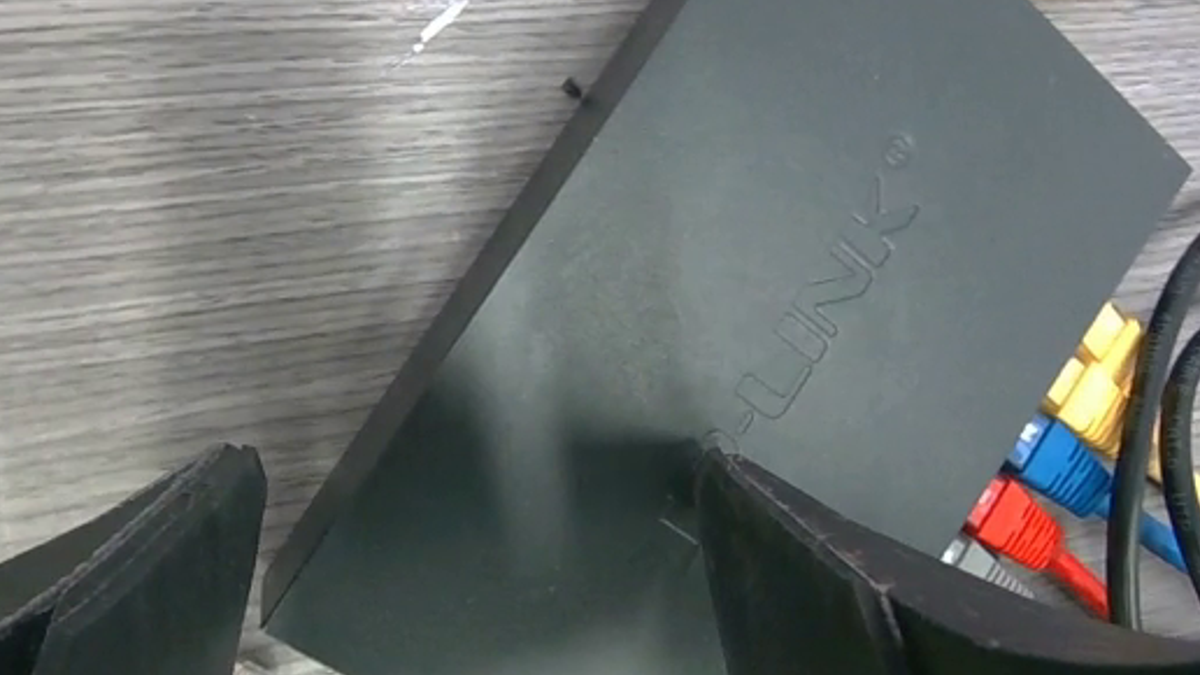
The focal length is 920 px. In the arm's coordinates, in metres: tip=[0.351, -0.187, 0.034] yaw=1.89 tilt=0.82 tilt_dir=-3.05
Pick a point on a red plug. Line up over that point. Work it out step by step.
Red plug: pixel (1005, 520)
Where the gripper would land: (479, 475)
Offset right in the picture ≈ 0.108 m
Offset up in the picture ≈ -0.016 m
Picture right, in the arm's axes = (cos(yaw), sin(yaw)) = (cos(1.89), sin(1.89)) = (-0.314, 0.949)
Picture up, in the arm's axes = (-sin(yaw), cos(yaw)) = (-0.949, -0.314)
Move = offset right · picture right + offset up · picture up = 0.108 · (-0.314, 0.949) + (-0.016) · (-0.949, -0.314) = (-0.019, 0.108) m
New position = tip + move = (0.351, -0.187) + (-0.019, 0.108) = (0.332, -0.079) m
Distance to move = √((-0.019)² + 0.108²) = 0.110 m
Already lined up (within 0.02 m)? 0.110 ≥ 0.02, so no
